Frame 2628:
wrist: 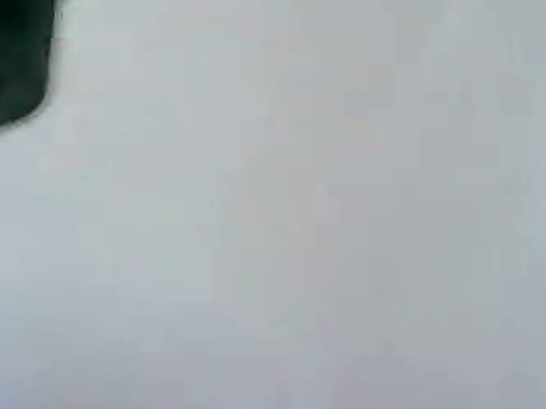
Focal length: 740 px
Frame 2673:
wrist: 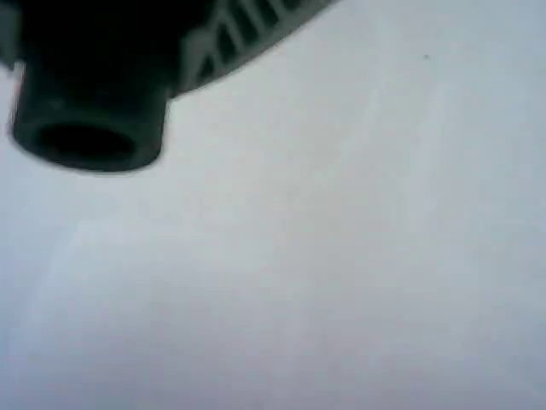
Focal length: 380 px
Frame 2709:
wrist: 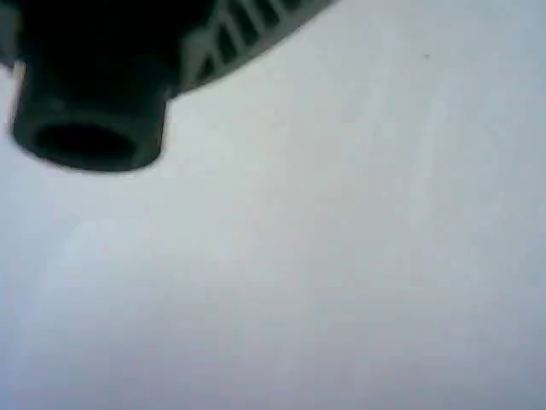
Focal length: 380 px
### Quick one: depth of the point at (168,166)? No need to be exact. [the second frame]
about 8 inches

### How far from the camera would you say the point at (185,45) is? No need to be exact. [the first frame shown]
about 8 inches

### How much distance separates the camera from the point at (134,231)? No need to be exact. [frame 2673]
about 8 inches

